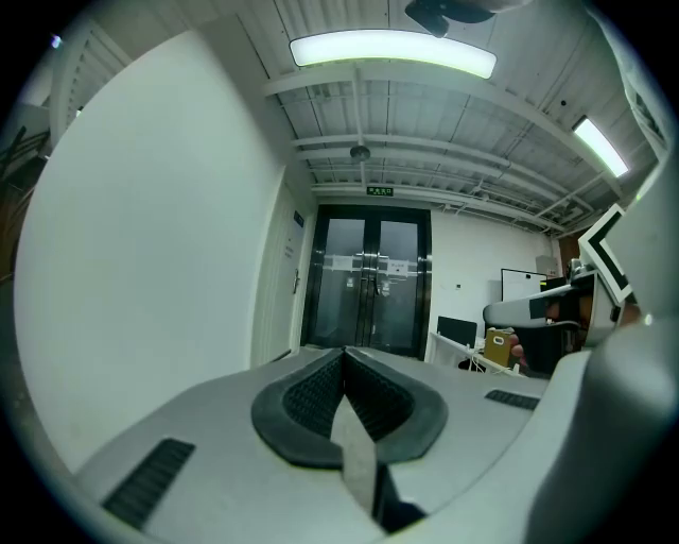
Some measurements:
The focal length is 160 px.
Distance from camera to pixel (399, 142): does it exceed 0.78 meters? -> Yes.
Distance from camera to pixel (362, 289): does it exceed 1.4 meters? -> Yes.
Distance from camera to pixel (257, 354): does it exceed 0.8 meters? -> Yes.
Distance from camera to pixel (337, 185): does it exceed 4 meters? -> No.
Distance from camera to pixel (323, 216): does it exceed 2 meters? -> Yes.
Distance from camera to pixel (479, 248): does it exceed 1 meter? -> Yes.
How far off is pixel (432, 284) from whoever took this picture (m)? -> 2.21 meters.
